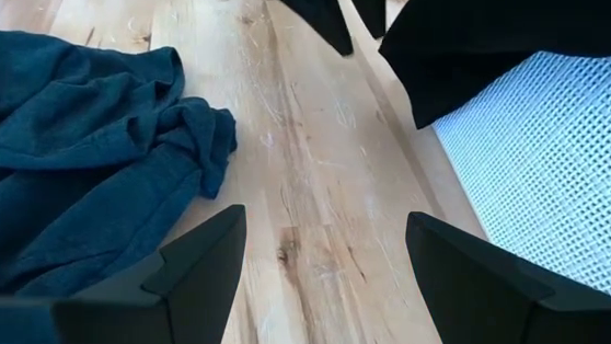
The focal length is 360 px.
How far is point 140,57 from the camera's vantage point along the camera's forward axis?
0.979 feet

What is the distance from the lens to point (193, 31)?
1.233ft

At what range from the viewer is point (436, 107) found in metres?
0.31

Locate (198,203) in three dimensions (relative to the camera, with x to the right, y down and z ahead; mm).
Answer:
(-73, 21, 241)

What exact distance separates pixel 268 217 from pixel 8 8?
33.5 cm

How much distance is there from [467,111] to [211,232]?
0.28 m

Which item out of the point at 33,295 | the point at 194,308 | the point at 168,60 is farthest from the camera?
the point at 168,60

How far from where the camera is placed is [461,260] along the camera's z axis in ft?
0.26

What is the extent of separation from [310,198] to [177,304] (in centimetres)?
20.8

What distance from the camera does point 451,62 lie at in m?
0.28

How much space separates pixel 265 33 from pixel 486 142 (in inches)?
10.27

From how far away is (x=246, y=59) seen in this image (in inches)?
14.31

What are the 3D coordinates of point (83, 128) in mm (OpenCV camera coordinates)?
(-137, -27, 214)

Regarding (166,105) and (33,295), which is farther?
(166,105)

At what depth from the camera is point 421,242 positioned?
0.10 metres

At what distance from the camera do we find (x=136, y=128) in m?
0.21

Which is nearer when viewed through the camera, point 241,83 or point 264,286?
point 264,286

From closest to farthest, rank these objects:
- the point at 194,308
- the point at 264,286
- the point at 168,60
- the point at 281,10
the point at 194,308
the point at 264,286
the point at 168,60
the point at 281,10

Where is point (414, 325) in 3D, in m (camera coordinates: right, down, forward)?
(0.067, 0.095, 0.221)

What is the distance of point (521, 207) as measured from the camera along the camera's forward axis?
25.2 centimetres

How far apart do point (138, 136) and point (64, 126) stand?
2.00 inches

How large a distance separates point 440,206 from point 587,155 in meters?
0.11

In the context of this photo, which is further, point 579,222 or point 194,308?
point 579,222
